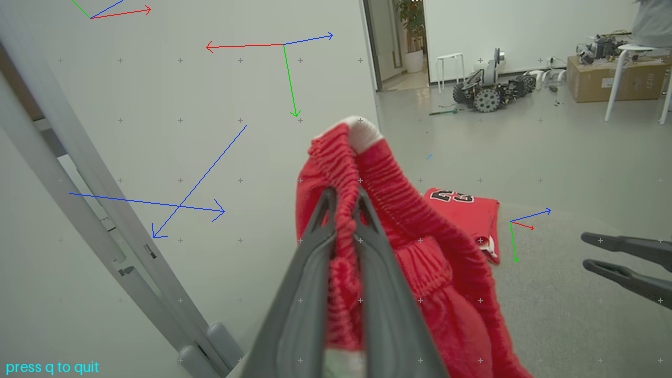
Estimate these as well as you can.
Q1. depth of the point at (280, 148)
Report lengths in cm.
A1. Its depth is about 70.8 cm.

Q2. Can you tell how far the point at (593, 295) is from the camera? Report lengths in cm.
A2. Maybe 35.6 cm.

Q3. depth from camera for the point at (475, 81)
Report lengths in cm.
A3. Maybe 249.7 cm.

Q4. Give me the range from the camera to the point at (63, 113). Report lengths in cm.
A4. The camera is 37.0 cm from the point at (63, 113).

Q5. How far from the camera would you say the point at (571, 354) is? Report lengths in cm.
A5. 29.5 cm from the camera.

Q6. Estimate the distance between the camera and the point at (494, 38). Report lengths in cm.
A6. Estimated at 308.2 cm.

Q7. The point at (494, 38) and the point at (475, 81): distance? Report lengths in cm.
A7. My estimate is 112.9 cm.

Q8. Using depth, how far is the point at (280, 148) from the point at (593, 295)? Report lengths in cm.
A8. Roughly 68.8 cm in a straight line.

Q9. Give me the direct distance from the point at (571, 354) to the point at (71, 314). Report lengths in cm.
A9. Around 74.1 cm.

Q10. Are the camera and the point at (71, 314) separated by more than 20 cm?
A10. Yes.

